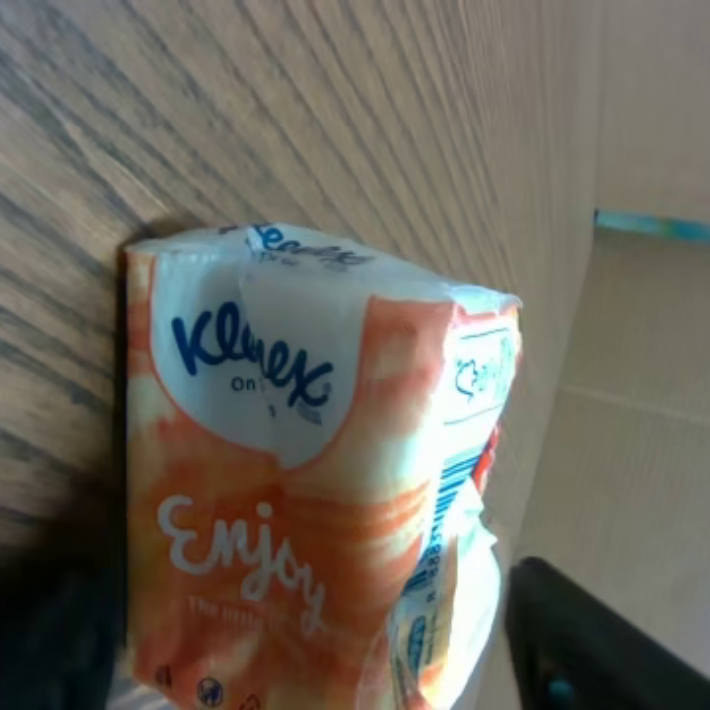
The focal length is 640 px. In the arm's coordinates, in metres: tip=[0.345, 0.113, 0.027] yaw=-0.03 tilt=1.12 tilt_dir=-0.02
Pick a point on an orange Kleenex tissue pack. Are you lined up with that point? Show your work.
Orange Kleenex tissue pack: pixel (324, 361)
Going straight down, the gripper lands at: (314, 587)
Error right in the image: about -0.002 m
Error up in the image: about 0.039 m
Image right, in the arm's axes = (cos(yaw), sin(yaw)) = (cos(-0.03), sin(-0.03)) = (1.000, -0.030)
Image up, in the arm's axes = (-sin(yaw), cos(yaw)) = (0.030, 1.000)
Move = error right * image right + error up * image up = -0.002 * (1.000, -0.030) + 0.039 * (0.030, 1.000) = (-0.001, 0.039) m
New position = tip + move = (0.345, 0.113) + (-0.001, 0.039) = (0.344, 0.152) m
Length of the move = sqrt((-0.001)^2 + 0.039^2) = 0.039 m
Lined up (within 0.02 m)? 0.039 >= 0.02, so no
